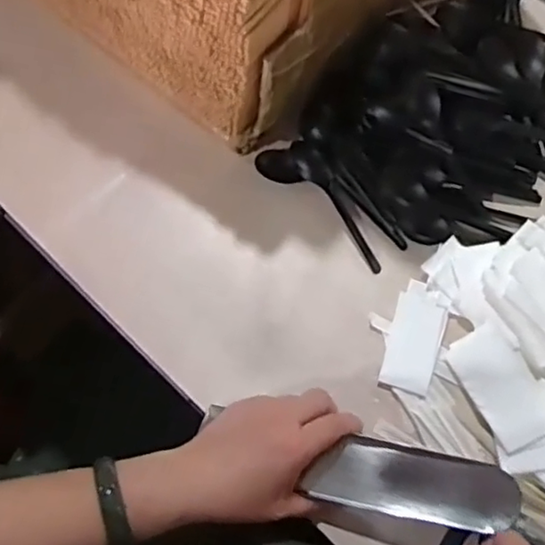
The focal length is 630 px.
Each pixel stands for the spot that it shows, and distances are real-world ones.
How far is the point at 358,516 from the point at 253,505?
0.099 m

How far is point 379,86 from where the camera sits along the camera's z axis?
0.576m

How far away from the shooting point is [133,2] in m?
0.518

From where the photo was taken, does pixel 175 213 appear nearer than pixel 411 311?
No

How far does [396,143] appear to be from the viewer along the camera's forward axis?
58.9cm

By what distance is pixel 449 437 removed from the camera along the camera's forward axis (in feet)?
1.689

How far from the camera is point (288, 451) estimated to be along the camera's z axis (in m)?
0.458

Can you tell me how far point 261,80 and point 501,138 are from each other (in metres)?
0.240

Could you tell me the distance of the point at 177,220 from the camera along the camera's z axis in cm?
60.3

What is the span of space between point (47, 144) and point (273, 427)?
0.369 m

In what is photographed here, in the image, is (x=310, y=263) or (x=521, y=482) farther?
(x=310, y=263)

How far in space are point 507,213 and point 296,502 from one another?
1.032ft

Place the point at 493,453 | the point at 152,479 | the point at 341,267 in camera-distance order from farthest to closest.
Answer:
1. the point at 341,267
2. the point at 493,453
3. the point at 152,479

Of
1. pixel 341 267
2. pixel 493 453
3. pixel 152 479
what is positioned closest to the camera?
pixel 152 479

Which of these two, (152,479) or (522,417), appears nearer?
(152,479)

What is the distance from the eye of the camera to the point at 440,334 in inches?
21.43

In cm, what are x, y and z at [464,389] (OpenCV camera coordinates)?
(16.1, 9.8, 52.2)

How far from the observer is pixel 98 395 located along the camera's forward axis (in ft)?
3.376

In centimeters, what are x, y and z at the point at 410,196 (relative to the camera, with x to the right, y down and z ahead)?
(12.4, -6.9, 56.4)

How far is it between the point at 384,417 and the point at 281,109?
0.932ft

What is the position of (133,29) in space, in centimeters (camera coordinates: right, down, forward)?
(-12.2, -21.3, 55.2)

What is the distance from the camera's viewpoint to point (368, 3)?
1.902 ft

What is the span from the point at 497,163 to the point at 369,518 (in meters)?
0.339
